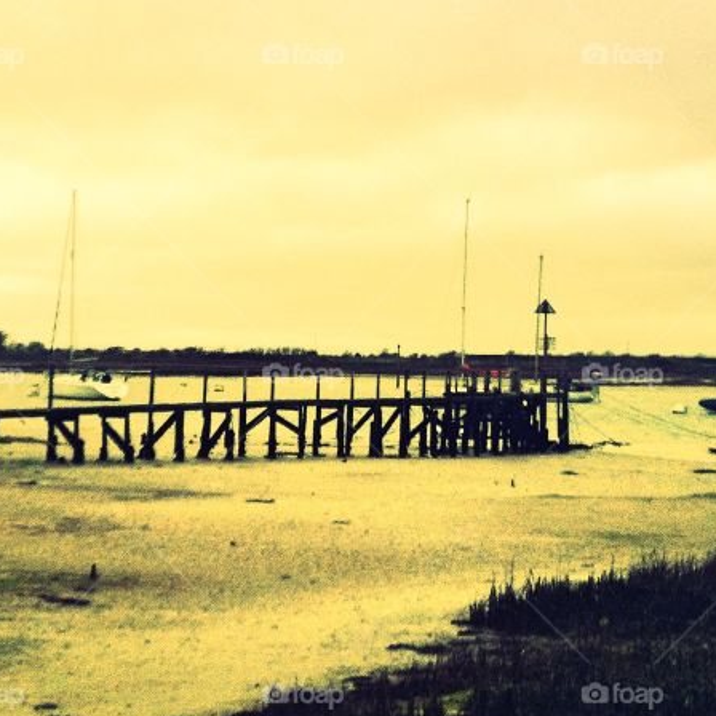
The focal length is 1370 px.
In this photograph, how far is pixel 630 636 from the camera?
8.16m

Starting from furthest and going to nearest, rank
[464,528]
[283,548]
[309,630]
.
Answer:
[464,528]
[283,548]
[309,630]

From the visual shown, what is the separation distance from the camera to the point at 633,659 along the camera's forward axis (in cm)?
772

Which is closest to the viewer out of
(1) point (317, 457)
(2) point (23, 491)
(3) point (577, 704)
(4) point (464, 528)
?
(3) point (577, 704)

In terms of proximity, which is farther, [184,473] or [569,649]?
[184,473]

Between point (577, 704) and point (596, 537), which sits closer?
point (577, 704)

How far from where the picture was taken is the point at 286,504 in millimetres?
16917

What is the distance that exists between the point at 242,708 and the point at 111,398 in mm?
27270

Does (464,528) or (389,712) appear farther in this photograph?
(464,528)

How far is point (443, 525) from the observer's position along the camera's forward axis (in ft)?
49.5

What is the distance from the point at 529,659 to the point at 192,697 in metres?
1.94

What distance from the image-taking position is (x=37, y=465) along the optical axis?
22307 mm

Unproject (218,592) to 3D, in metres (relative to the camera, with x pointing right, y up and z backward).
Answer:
(-1.07, -1.79, -10.45)

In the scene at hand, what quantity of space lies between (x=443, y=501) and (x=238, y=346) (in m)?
7.95

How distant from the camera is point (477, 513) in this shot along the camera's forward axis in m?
17.2

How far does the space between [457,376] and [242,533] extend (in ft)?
48.7

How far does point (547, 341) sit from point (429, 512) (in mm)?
5395

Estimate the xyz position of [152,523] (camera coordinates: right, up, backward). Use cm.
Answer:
(-230, -185, -1528)

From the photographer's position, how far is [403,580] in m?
10.7

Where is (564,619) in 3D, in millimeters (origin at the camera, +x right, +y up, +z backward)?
(1299, -1650, -8787)

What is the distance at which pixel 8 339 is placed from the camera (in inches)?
592

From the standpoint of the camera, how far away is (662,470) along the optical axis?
76.5 ft

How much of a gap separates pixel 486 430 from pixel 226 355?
1675cm
